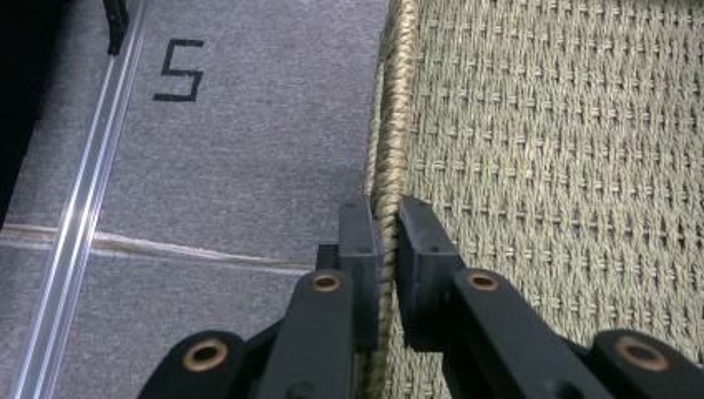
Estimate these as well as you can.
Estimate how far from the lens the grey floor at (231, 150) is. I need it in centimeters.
Maybe 93.1 centimeters.

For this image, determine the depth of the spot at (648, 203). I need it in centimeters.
Estimated at 20.5 centimeters.

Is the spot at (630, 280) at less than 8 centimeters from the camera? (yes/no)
No.

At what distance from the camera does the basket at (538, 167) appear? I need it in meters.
0.210 meters or so.

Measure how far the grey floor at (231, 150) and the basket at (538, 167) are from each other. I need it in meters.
Somewhere around 0.842 meters.

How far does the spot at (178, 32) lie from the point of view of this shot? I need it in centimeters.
I'd estimate 103.3 centimeters.

